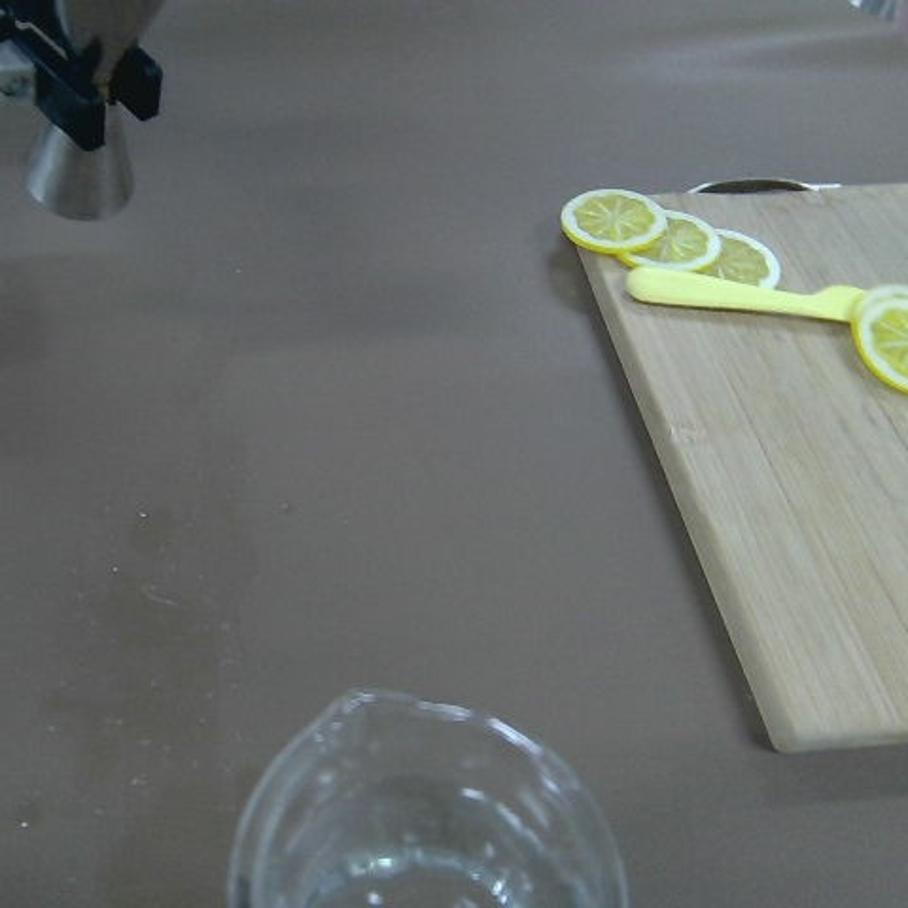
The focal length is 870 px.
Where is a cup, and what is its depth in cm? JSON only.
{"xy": [405, 803], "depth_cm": 32.1}
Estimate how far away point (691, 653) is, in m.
0.36
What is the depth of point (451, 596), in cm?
37.6
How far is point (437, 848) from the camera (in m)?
0.31
